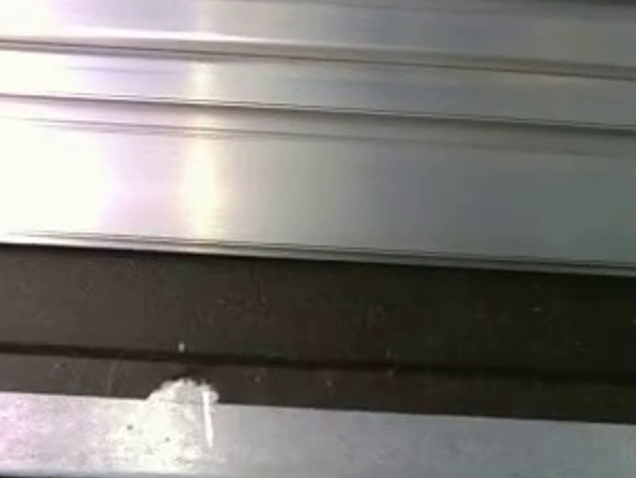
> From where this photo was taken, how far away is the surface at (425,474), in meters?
0.065 m.
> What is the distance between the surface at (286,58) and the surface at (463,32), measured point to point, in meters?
0.052 m.
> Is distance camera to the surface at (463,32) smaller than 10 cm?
No.
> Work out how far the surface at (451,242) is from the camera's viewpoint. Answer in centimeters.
24.1 cm.
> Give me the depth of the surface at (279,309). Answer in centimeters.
6.7 cm.
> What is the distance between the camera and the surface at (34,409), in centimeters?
6.9 cm.
